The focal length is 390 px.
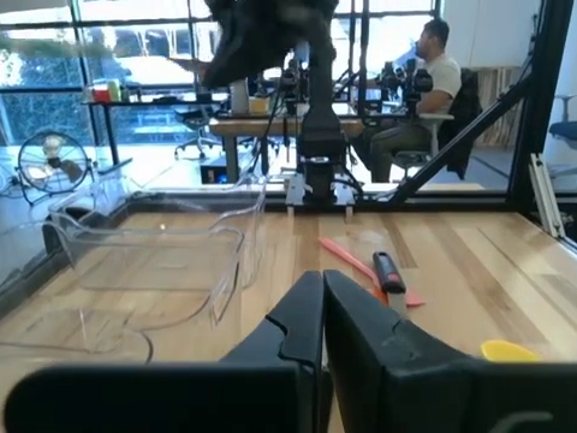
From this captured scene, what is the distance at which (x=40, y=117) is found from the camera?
4332mm

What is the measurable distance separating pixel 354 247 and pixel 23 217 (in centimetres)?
335.3

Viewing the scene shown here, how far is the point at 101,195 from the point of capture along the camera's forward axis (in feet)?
2.30

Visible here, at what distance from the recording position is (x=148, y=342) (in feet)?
1.28

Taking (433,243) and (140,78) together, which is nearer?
(433,243)

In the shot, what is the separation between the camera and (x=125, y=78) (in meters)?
4.19

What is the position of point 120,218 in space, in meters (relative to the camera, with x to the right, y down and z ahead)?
(-0.304, 0.003, 0.702)

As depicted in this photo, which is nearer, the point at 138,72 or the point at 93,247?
the point at 93,247

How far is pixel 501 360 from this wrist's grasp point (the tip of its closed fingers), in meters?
0.31

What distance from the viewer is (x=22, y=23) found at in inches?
158.29

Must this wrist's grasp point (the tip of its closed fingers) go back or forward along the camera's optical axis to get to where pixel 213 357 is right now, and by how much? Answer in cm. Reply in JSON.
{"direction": "forward", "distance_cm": 25.7}

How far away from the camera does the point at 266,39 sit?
36.2cm

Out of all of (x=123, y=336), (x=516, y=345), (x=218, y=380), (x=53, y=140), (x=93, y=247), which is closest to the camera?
(x=218, y=380)

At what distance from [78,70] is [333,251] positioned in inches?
180.42

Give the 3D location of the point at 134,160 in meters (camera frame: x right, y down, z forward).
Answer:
(-1.643, -0.594, 4.132)

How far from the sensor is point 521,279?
48.7cm

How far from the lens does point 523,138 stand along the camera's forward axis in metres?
0.66

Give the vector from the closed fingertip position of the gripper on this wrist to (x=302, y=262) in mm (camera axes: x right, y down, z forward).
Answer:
(9, 44, 434)

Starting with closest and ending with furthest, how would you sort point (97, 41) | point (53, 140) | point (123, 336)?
point (123, 336), point (53, 140), point (97, 41)

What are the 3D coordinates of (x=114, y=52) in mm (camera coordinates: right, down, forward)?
(-1845, -1742, 4117)

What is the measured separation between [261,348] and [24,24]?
5.22 m

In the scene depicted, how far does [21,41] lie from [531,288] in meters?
5.15

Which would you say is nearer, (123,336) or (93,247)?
(123,336)

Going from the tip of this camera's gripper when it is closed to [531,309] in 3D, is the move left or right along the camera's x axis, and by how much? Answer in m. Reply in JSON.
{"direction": "right", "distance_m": 0.258}

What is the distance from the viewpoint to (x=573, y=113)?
362.5cm

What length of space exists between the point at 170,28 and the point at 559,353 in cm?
446.4

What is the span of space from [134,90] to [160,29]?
68.8cm
